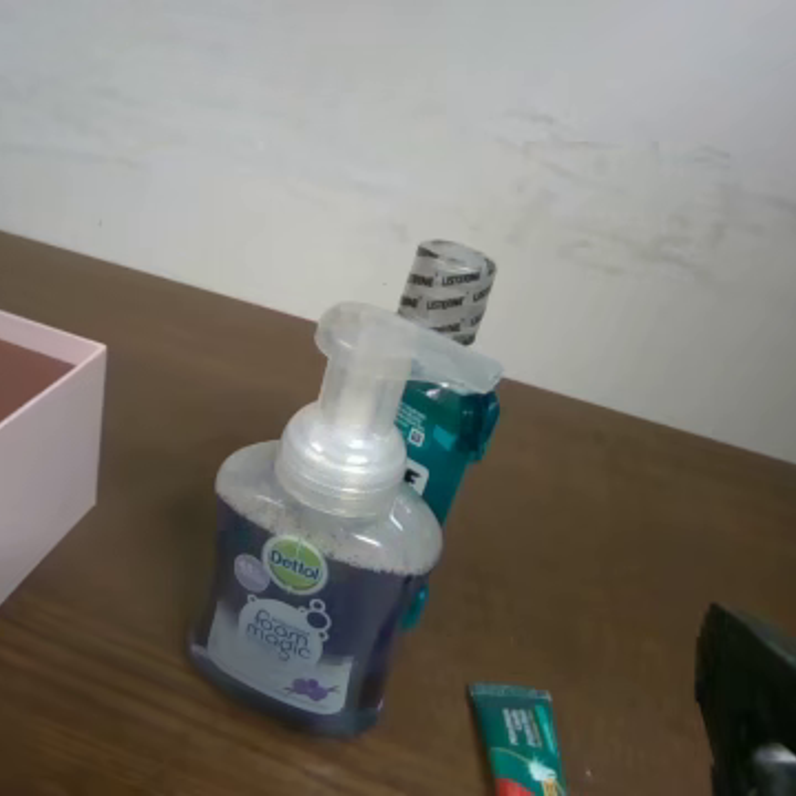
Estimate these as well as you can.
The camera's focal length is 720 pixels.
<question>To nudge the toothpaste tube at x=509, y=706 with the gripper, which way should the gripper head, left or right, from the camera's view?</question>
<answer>right</answer>
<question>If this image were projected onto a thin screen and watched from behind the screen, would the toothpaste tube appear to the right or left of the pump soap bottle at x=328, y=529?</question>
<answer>left</answer>
